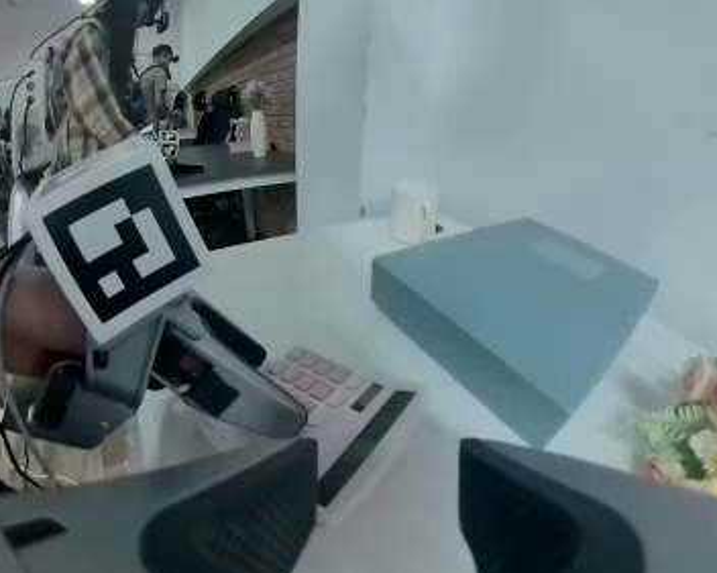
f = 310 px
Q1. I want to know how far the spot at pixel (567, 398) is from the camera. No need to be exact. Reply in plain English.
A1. About 176 mm.

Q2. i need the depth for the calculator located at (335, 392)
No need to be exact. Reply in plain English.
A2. Its depth is about 228 mm.

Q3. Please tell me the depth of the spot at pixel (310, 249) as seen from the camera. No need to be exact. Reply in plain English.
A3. 503 mm from the camera.

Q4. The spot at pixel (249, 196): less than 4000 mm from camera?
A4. Yes

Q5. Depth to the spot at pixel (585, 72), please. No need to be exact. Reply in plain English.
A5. The camera is 364 mm from the spot at pixel (585, 72).

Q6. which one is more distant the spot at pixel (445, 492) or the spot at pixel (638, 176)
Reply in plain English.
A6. The spot at pixel (638, 176) is more distant.

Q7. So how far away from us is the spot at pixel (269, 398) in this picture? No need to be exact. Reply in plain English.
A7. 178 mm, roughly.

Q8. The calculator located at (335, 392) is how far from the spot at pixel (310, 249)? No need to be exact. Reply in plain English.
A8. My estimate is 316 mm.

